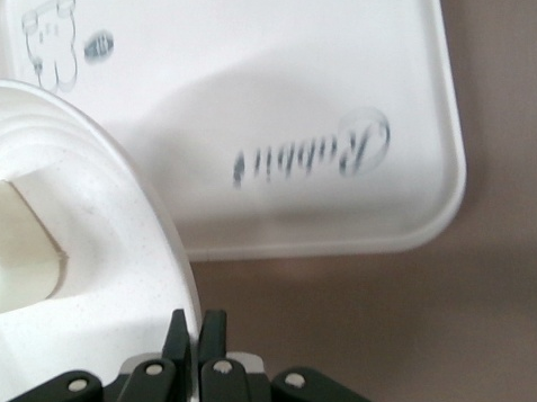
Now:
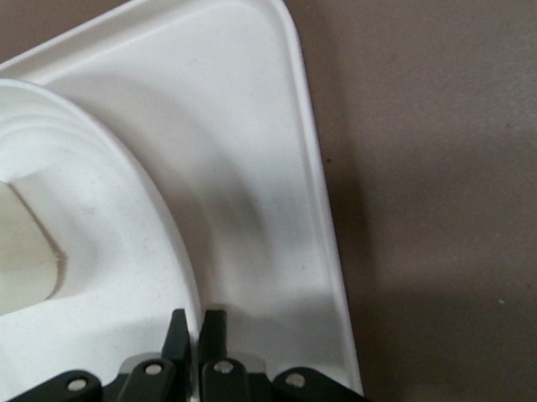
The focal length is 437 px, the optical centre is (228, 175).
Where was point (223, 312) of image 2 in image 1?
on the gripper
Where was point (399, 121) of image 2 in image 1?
out of view
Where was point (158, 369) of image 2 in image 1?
on the gripper
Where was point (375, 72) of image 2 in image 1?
out of view
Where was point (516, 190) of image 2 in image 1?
out of view
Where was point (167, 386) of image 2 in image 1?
on the gripper
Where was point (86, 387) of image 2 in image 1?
on the gripper
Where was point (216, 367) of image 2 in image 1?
on the gripper
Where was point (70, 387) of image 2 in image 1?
on the gripper
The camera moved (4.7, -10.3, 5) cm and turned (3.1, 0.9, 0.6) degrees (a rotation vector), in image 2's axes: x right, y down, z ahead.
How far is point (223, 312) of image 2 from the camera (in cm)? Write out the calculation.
In image 1: it moves with the camera, so can't triangulate
Depth ≈ 15.5 cm
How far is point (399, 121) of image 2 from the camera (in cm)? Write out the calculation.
In image 1: out of view, so can't triangulate
Depth ≈ 13.3 cm
